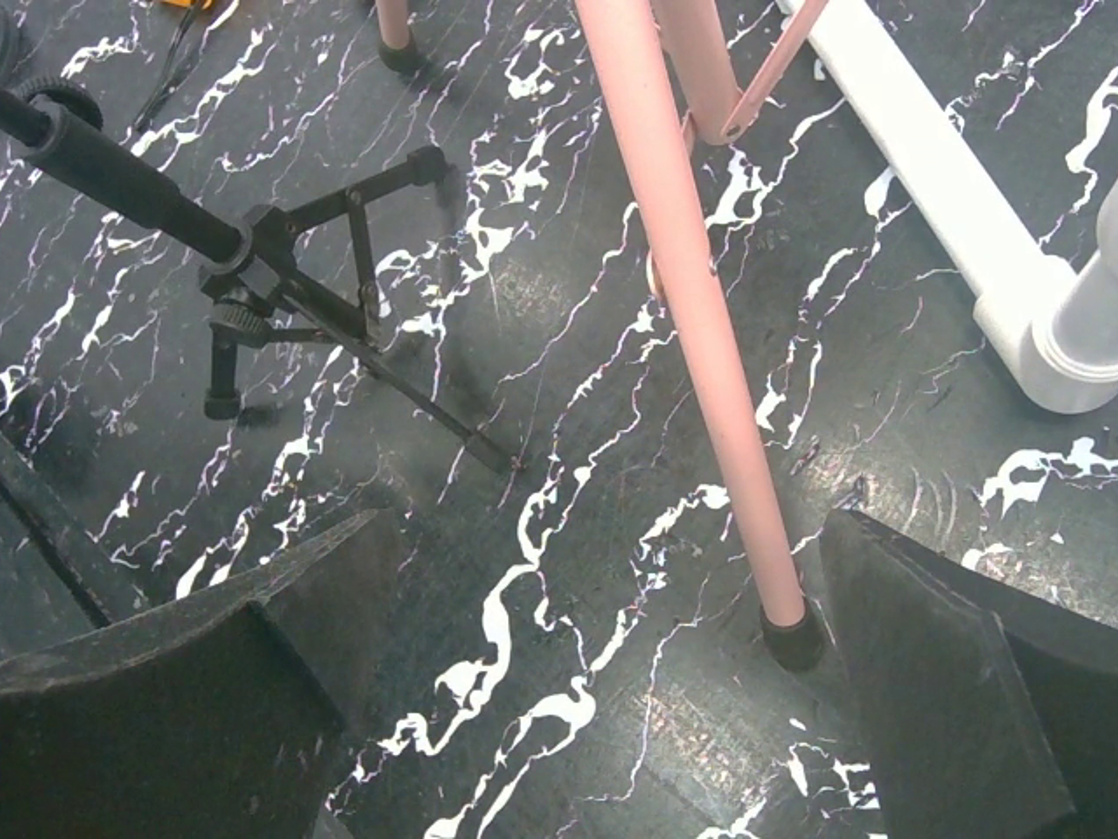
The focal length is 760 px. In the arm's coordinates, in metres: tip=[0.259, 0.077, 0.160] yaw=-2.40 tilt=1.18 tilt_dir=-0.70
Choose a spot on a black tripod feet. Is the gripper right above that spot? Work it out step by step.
Black tripod feet: pixel (793, 642)
Going straight down, the gripper lands at: (730, 583)
Offset right in the picture ≈ 0.024 m
Offset up in the picture ≈ -0.022 m
Picture right, in the arm's axes = (cos(yaw), sin(yaw)) = (cos(-2.40), sin(-2.40)) = (-0.737, -0.675)
Picture up, in the arm's axes = (-sin(yaw), cos(yaw)) = (0.675, -0.737)
Move = offset right × picture right + offset up × picture up = 0.024 × (-0.737, -0.675) + (-0.022) × (0.675, -0.737) = (-0.033, 0.000) m
New position = tip + move = (0.259, 0.077) + (-0.033, 0.000) = (0.226, 0.077) m
Distance to move = √((-0.033)² + 0.000²) = 0.033 m
Lined up (within 0.02 m)? 0.033 ≥ 0.02, so no
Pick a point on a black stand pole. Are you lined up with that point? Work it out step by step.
Black stand pole: pixel (254, 280)
Going straight down, the gripper lands at: (730, 583)
Offset right in the picture ≈ -0.153 m
Offset up in the picture ≈ 0.108 m
Picture right, in the arm's axes = (cos(yaw), sin(yaw)) = (cos(-2.40), sin(-2.40)) = (-0.737, -0.675)
Picture up, in the arm's axes = (-sin(yaw), cos(yaw)) = (0.675, -0.737)
Move = offset right × picture right + offset up × picture up = -0.153 × (-0.737, -0.675) + 0.108 × (0.675, -0.737) = (0.186, 0.024) m
New position = tip + move = (0.259, 0.077) + (0.186, 0.024) = (0.445, 0.101) m
Distance to move = √(0.186² + 0.024²) = 0.188 m
Lined up (within 0.02 m)? 0.188 ≥ 0.02, so no
